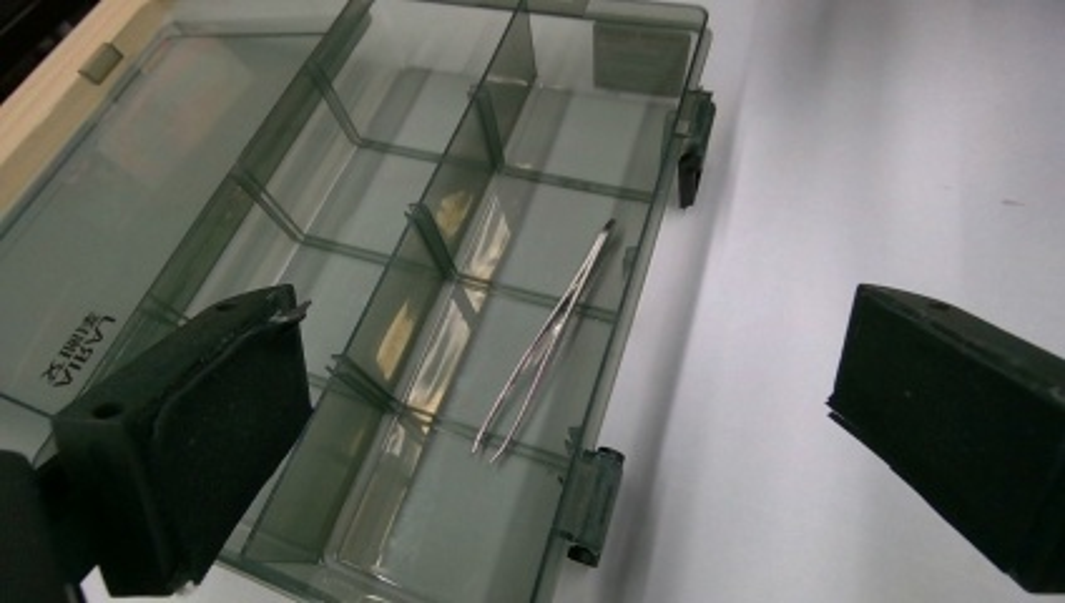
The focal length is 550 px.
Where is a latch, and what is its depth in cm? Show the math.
Location: (596, 471)
Edge pixels: (574, 559), (604, 447)
Span in the image = √((604 − 574)² + (559 − 447)²) = 116 px
Real span ≈ 2.6 cm
Distance from the camera = focal length × real span / span in the image = 550 × 2.6 / 116 = 12.3 cm
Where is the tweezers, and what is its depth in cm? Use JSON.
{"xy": [533, 360], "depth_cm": 17.3}
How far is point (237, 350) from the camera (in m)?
0.073
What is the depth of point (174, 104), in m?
0.246
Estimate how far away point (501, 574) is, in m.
0.147
